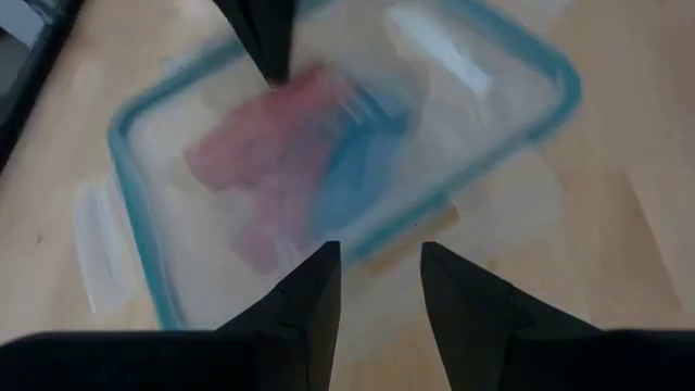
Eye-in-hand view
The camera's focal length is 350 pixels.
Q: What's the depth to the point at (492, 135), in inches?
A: I'd estimate 10.6 inches.
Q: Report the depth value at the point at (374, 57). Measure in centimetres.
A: Roughly 33.0 centimetres.
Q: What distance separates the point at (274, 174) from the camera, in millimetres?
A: 296 millimetres, roughly.
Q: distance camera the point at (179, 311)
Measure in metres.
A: Somewhere near 0.259 metres.
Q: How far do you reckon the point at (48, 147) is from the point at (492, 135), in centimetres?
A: 44.8 centimetres or so.
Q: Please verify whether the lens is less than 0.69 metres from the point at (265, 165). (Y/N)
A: Y.
